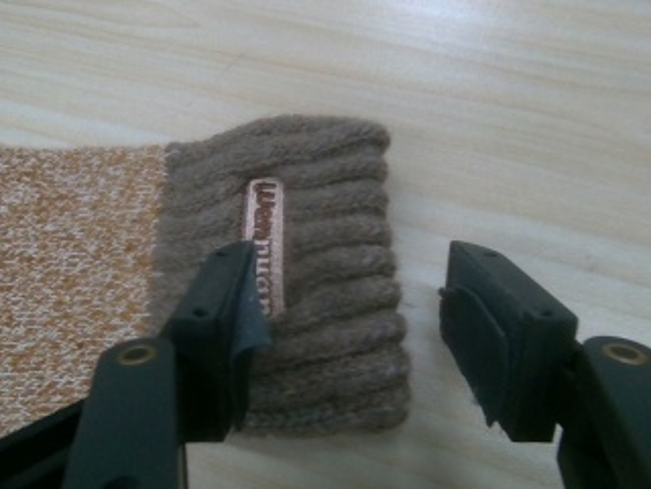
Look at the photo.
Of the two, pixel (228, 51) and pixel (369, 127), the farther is pixel (228, 51).
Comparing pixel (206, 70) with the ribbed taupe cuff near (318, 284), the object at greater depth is pixel (206, 70).
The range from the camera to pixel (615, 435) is 0.055 meters.
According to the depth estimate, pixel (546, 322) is 0.069 meters from the camera.
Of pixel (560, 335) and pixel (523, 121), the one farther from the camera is pixel (523, 121).
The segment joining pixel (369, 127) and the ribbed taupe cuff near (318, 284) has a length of 0.052 meters.
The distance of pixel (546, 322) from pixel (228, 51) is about 0.143 meters.
